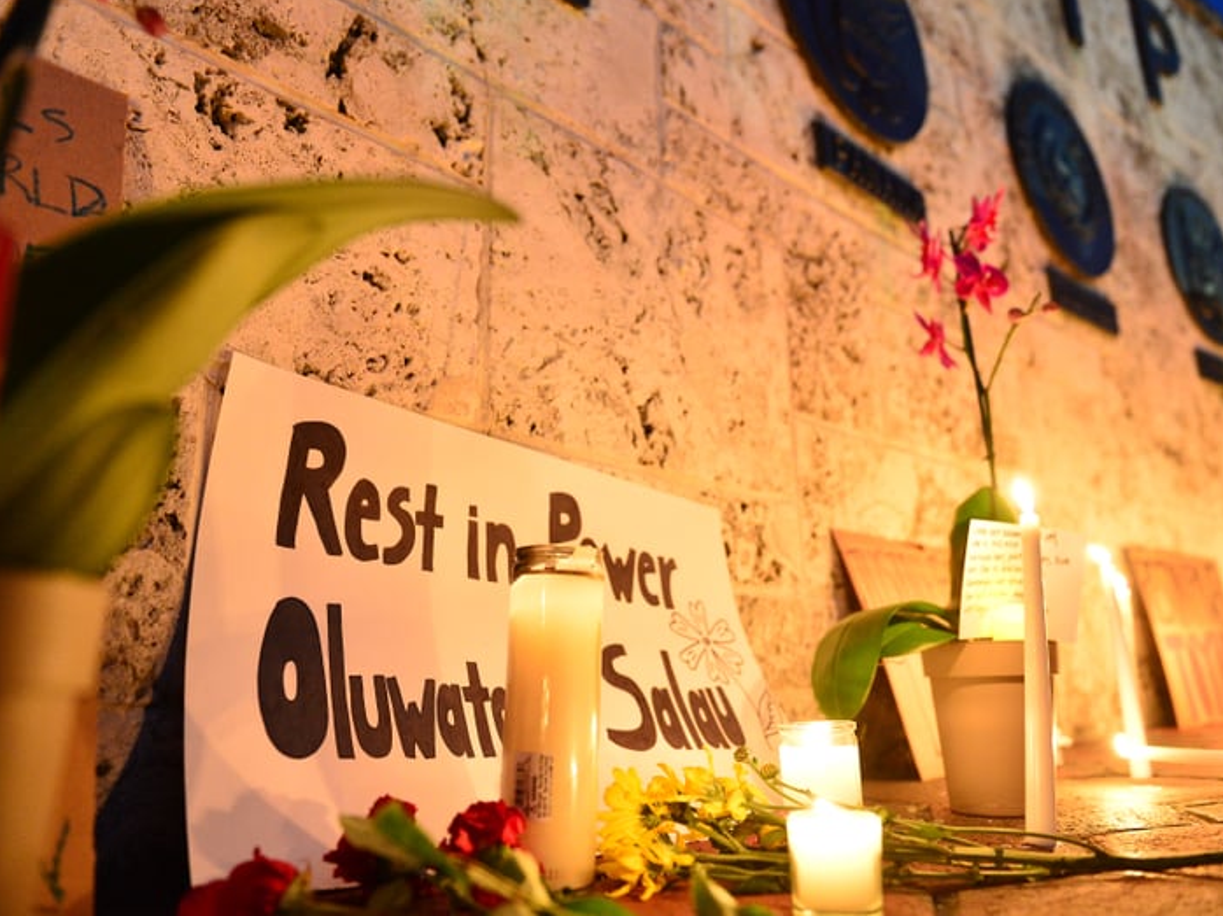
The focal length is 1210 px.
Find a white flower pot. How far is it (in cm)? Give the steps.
Pixel: (982, 724)
Edges: (973, 641), (990, 815)
Size in the image = sqrt((990 - 973)^2 + (815 - 641)^2) = 175 px
Real size: about 13.3 cm
Distance = focal length * real size / size in the image = 1210 * 13.3 / 175 = 92.0 cm
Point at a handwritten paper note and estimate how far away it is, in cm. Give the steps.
Pixel: (1006, 582)
Edges: (962, 591), (1081, 571)
Size in the image = sqrt((1081 - 962)^2 + (591 - 571)^2) = 121 px
Real size: about 9.2 cm
Distance = focal length * real size / size in the image = 1210 * 9.2 / 121 = 92.0 cm
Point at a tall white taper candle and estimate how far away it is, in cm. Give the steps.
Pixel: (1034, 676)
Edges: (1027, 484), (1041, 845)
Size in the image = sqrt((1041 - 1027)^2 + (845 - 484)^2) = 361 px
Real size: about 23.4 cm
Distance = focal length * real size / size in the image = 1210 * 23.4 / 361 = 78.4 cm
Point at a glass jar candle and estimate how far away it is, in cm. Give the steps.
Pixel: (554, 706)
Edges: (554, 545), (558, 888)
Size in the image = sqrt((558 - 554)^2 + (888 - 545)^2) = 343 px
Real size: about 19.2 cm
Distance = focal length * real size / size in the image = 1210 * 19.2 / 343 = 67.7 cm
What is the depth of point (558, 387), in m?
1.025
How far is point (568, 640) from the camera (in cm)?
68.0
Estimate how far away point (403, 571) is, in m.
0.837
